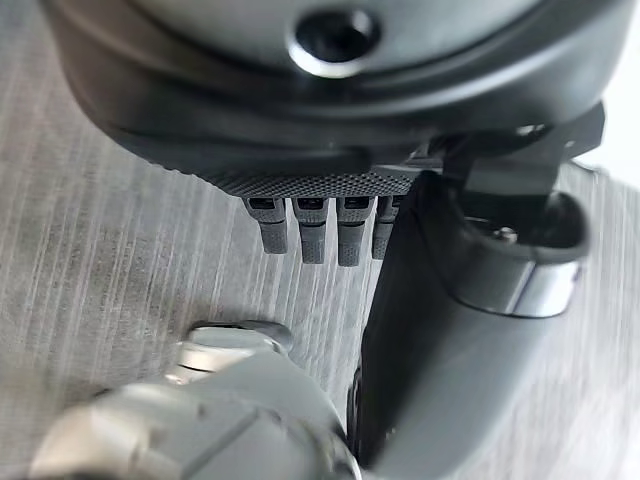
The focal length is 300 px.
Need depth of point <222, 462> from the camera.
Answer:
12.4 cm
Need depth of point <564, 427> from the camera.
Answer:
81.1 cm
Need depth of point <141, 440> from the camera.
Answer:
11.1 cm
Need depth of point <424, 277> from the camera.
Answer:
6.1 cm
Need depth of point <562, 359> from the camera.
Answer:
81.1 cm
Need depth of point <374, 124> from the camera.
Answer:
5.5 cm
